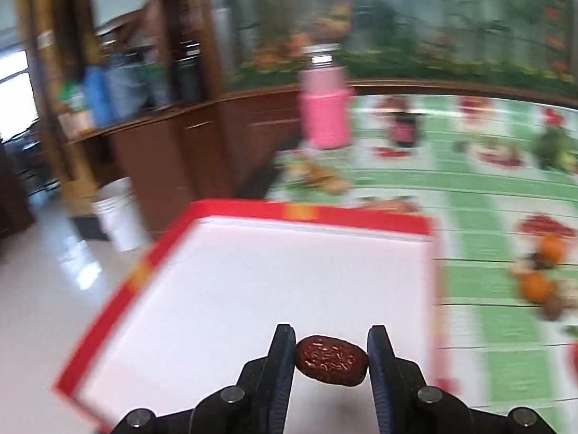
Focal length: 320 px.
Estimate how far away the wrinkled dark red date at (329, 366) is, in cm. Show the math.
Actual size ≈ 1.7 cm
Endpoints: (326, 383), (335, 337)
Size in the image = √((335 − 326)² + (383 − 337)²) = 47 px
Distance from the camera = focal length × actual size ÷ size in the image = 320 × 1.7 ÷ 47 = 11.6 cm
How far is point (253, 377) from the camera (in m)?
0.087
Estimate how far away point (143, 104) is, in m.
1.218
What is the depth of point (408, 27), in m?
1.099
